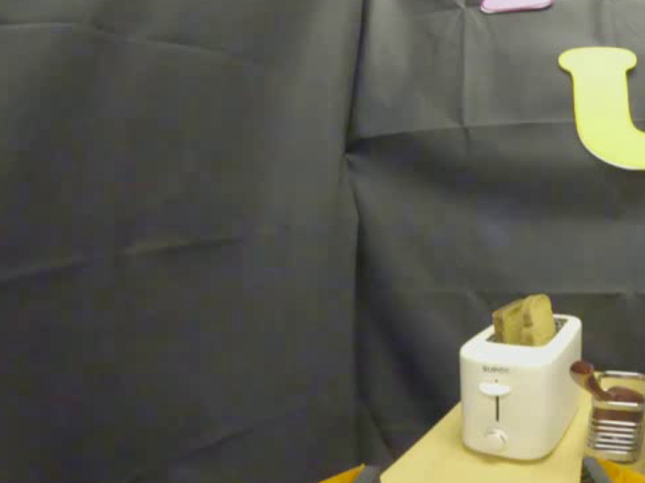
closest between the white two-slot toaster located at (519, 389) and the surface at (324, 466): The white two-slot toaster located at (519, 389)
the surface at (439, 318) distance to camera: 0.904 metres
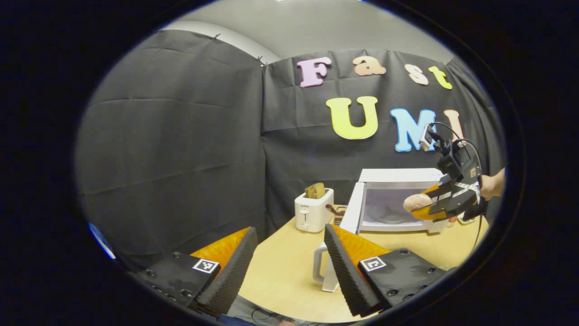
closest between the surface at (327, 195) and the surface at (296, 192): The surface at (327, 195)
the surface at (323, 188) distance to camera: 0.686 metres
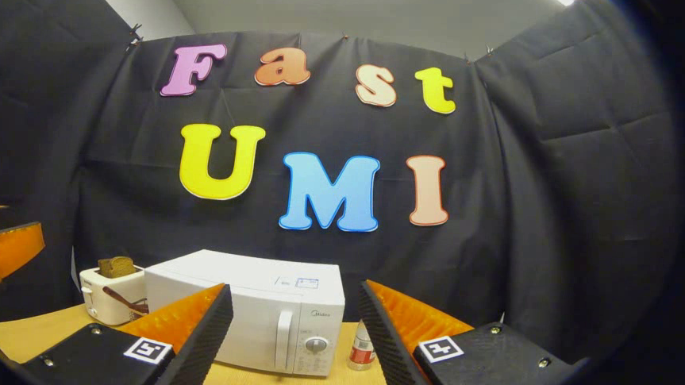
closest between the white toaster located at (110, 290) and the surface at (150, 10): The white toaster located at (110, 290)
the surface at (406, 130) distance to camera: 0.996 metres
